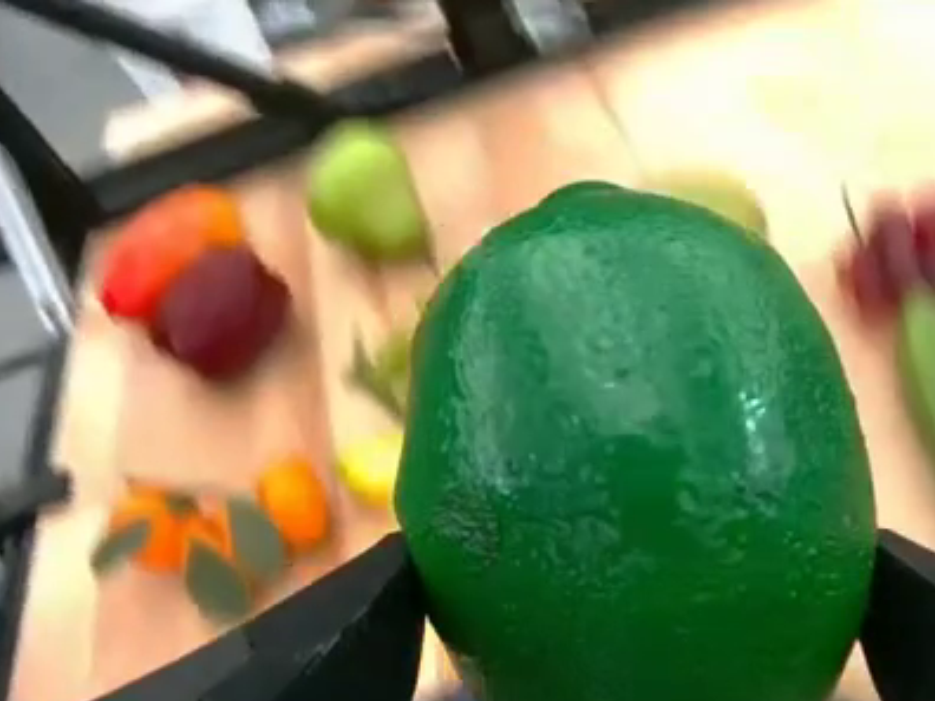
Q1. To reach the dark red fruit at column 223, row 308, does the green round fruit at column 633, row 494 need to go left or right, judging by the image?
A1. left

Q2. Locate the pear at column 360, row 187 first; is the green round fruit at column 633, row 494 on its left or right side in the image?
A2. right

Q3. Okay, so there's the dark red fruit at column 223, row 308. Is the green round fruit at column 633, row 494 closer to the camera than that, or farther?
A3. closer

